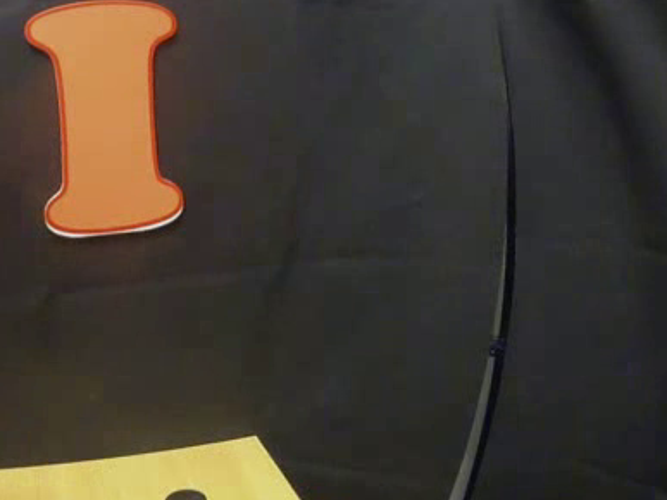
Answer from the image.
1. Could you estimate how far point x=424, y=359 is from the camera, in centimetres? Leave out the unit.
86.8
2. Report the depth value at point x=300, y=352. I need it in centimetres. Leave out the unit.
79.3
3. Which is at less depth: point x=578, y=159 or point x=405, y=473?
point x=578, y=159
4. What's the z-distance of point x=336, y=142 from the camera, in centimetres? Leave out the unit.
72.2
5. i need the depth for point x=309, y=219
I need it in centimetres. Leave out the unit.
73.6
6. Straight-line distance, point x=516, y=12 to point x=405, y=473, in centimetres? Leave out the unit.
85.9
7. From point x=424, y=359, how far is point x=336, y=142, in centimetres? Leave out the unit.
40.6
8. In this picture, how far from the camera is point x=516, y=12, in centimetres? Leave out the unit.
73.5
